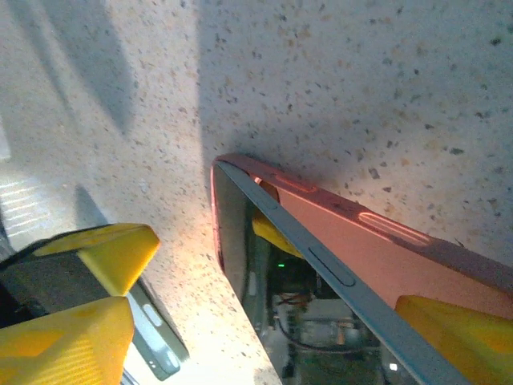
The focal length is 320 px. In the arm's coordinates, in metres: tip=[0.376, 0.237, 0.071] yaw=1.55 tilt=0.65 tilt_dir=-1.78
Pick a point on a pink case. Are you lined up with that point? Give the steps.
Pink case: at (385, 257)
Where the gripper would land if lowered straight down: (343, 236)
Gap right in the picture ~ 0.025 m
Gap up in the picture ~ 0.013 m (measured in the arm's xy plane; from this camera angle, the point appears below the landing spot)
Picture right, in the arm's axes = (cos(yaw), sin(yaw)) = (cos(1.55), sin(1.55)) = (0.021, 1.000)
Picture up, in the arm's axes = (-sin(yaw), cos(yaw)) = (-1.000, 0.021)
Move = gap right * picture right + gap up * picture up = 0.025 * (0.021, 1.000) + 0.013 * (-1.000, 0.021) = (-0.012, 0.025) m
Target = tip + move = (0.376, 0.237) + (-0.012, 0.025) = (0.364, 0.262) m
Length of the move = sqrt((-0.012)**2 + 0.025**2) = 0.028 m
Lined up (within 0.02 m)? 0.028 >= 0.02, so no
